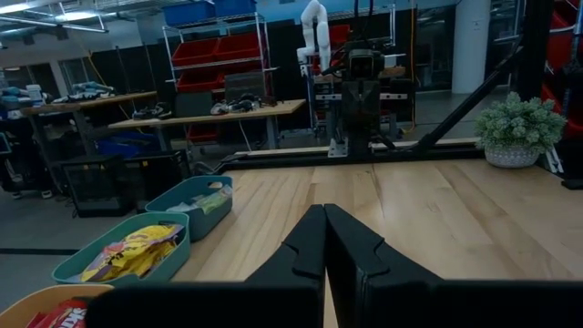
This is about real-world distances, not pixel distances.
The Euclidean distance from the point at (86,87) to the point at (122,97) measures 563 millimeters.
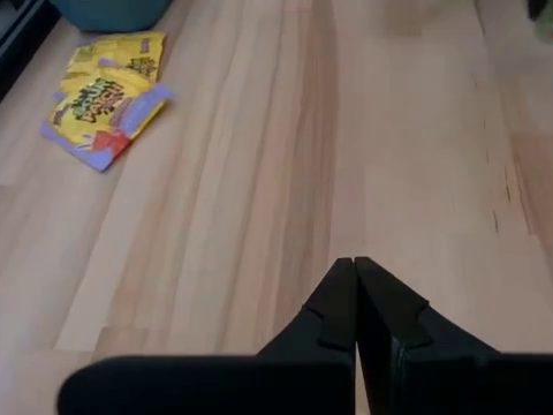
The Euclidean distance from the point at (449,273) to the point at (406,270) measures 22 millimeters.
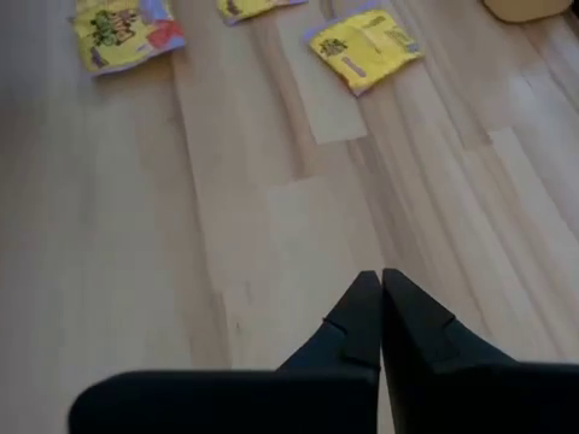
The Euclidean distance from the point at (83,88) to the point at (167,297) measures 184 millimeters.
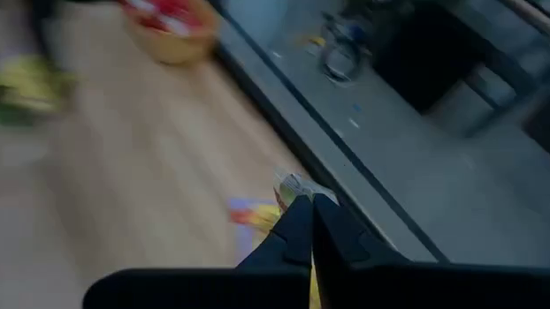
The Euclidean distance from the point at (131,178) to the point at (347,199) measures 261 millimeters.
